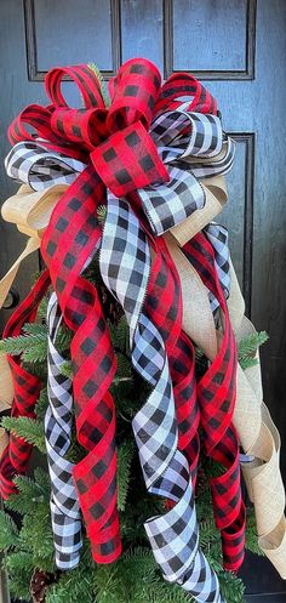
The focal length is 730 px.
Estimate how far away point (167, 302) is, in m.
0.91
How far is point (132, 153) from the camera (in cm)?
86.0
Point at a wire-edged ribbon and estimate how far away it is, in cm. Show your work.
Location: (59, 450)
Opposite edges: (52, 295), (67, 567)
Size in pixels = sqrt((67 - 52)**2 + (567 - 295)**2) = 272 px
Real size ~ 35.9 cm
Distance = focal length * real size / size in pixels = 730 * 35.9 / 272 = 96.3 cm
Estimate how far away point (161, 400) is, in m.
0.90
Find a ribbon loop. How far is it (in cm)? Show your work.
Location: (129, 160)
Opposite edges: (91, 159), (161, 161)
Size in pixels = sqrt((161 - 91)**2 + (161 - 159)**2) = 70 px
Real size ~ 8.3 cm
Distance = focal length * real size / size in pixels = 730 * 8.3 / 70 = 86.6 cm
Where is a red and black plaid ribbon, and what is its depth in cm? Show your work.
Location: (222, 415)
Opposite edges: (202, 233), (234, 568)
Size in pixels = sqrt((234 - 202)**2 + (568 - 233)**2) = 337 px
Real size ~ 45.5 cm
Distance = focal length * real size / size in pixels = 730 * 45.5 / 337 = 98.6 cm
